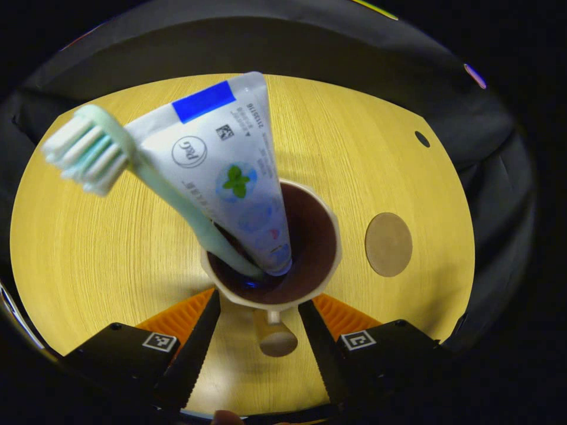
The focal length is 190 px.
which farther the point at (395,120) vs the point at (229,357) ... The point at (395,120)
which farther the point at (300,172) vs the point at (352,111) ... The point at (352,111)
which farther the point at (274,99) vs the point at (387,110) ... The point at (387,110)
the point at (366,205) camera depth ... 27.9 centimetres
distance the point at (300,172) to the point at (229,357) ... 31.4 centimetres
